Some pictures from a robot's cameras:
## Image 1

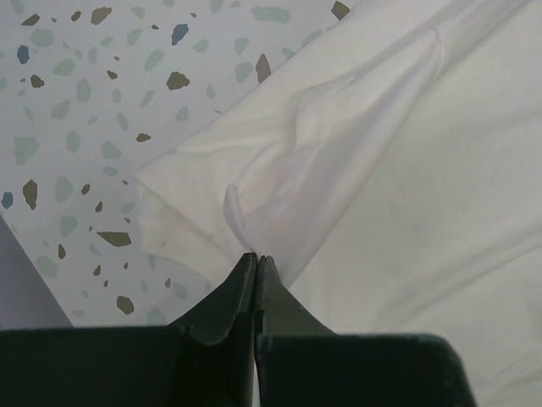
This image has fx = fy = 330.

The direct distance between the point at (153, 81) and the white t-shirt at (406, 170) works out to 8.7 in.
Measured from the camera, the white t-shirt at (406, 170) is 10.1 in away.
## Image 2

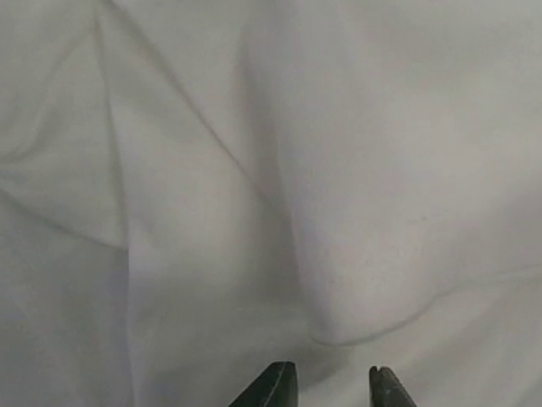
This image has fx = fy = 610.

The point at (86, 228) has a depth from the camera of 5.6 in.
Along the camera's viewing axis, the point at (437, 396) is 6.9 in out.
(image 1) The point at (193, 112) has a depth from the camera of 10.8 in.
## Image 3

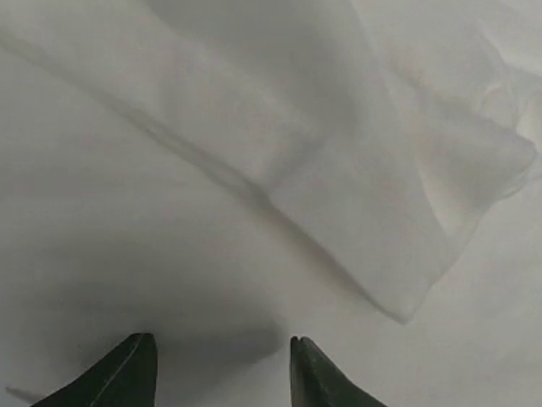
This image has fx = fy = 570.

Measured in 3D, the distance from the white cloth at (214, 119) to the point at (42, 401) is 3.3 in.
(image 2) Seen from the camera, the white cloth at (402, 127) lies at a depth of 5.4 in.
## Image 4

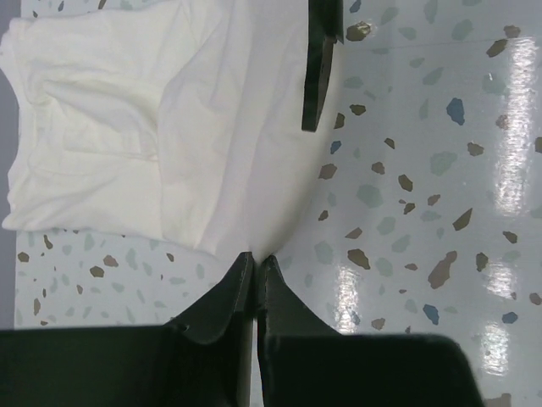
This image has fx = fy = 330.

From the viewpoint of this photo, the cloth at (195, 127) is 11.4 in away.
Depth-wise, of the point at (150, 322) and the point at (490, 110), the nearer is the point at (490, 110).
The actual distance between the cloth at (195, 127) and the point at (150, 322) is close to 7.9 in.
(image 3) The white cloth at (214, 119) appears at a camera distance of 5.9 in.
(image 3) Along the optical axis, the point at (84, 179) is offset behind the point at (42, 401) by 2.0 in.
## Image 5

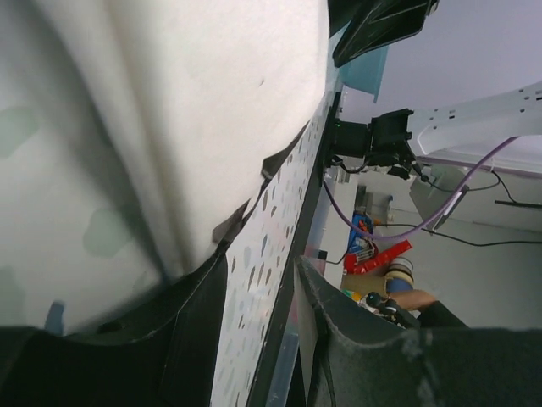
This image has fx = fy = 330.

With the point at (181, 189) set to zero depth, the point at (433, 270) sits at 101.8 in.
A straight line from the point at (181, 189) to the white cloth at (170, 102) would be 1.0 in long.
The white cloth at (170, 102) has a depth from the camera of 3.2 in.
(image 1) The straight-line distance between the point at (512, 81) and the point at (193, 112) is 9.7 in.
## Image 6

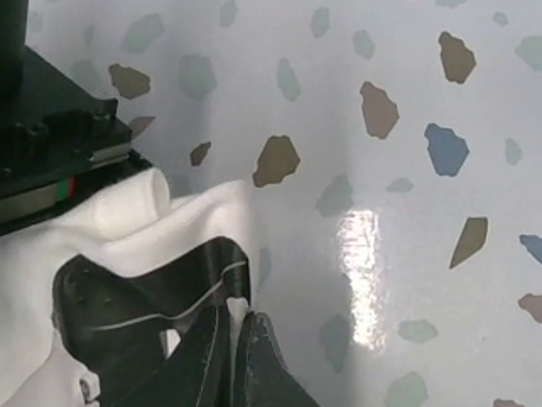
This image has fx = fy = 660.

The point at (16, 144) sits 6.4 in from the camera.
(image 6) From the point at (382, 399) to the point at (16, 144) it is 5.0 in.
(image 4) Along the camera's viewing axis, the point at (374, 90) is 10.0 in out.
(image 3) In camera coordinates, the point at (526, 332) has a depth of 7.8 in.
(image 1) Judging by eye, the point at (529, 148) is 9.6 in from the camera.
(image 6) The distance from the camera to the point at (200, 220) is 6.6 in.
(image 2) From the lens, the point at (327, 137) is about 5.2 in away.
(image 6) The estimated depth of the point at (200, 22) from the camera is 9.9 in.
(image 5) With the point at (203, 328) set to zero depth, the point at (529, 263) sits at 101.9 in.
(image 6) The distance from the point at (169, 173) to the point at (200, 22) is 2.3 in.
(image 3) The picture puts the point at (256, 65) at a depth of 5.9 in.
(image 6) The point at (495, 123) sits 8.3 in from the camera.
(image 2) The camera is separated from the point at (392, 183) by 5.4 in.
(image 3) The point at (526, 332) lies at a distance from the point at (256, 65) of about 5.2 in.
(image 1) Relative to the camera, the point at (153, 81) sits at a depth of 10.9 in.
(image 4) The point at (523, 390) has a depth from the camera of 8.8 in.
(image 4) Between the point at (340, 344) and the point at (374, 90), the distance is 10.0 in.
